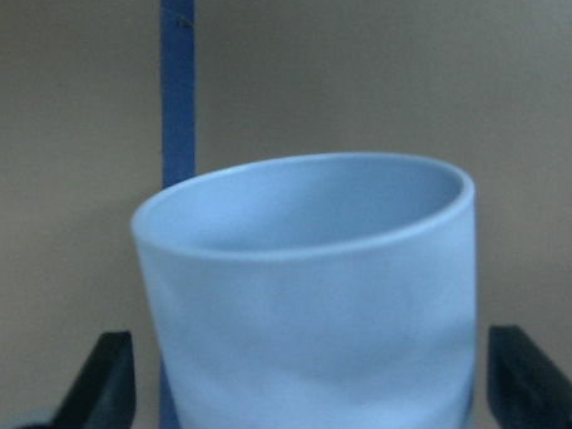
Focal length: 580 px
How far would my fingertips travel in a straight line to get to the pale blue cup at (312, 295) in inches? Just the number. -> 1.2
